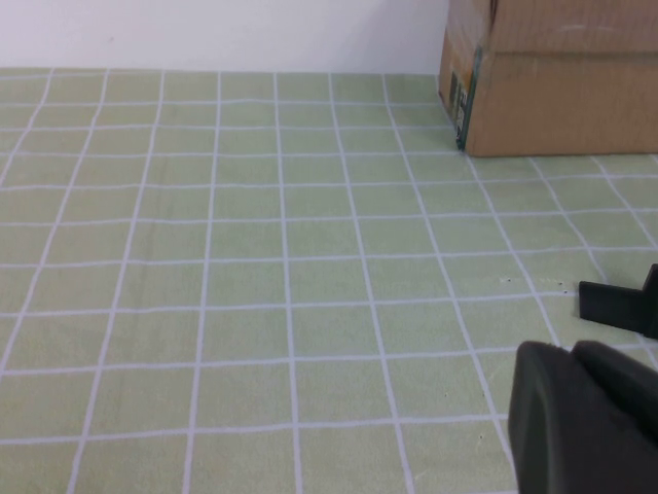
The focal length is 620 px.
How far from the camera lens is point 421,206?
437mm

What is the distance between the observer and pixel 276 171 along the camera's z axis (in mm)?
463

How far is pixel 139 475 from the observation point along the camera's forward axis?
0.279 meters

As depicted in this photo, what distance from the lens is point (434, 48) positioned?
1.841 ft

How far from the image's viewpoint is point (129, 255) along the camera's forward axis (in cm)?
38.8

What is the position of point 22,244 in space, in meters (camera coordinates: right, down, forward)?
(-0.189, -0.010, 0.392)

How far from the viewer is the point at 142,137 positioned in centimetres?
49.0

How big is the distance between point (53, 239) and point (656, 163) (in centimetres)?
44.1

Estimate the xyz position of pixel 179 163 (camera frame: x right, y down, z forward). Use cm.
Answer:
(-10.9, -7.3, 46.6)

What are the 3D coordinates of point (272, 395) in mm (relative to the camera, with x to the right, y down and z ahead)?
(-26, 68, 313)

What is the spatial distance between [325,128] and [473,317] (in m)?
0.227

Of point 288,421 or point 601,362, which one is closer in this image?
point 601,362

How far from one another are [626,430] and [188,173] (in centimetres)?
41.2

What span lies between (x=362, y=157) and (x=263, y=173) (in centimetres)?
7.8

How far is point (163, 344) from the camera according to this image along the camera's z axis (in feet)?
1.102

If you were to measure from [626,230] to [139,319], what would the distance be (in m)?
0.320

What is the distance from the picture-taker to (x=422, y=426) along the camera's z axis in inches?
11.93

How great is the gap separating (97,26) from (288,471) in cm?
42.2

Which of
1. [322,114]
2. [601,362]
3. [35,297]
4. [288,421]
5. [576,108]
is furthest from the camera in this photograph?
[322,114]

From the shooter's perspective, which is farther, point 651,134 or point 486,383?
point 651,134

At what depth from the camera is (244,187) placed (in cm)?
44.6

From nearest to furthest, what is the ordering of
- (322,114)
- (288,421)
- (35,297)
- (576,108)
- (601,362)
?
(601,362)
(288,421)
(35,297)
(576,108)
(322,114)

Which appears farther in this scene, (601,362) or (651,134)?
(651,134)
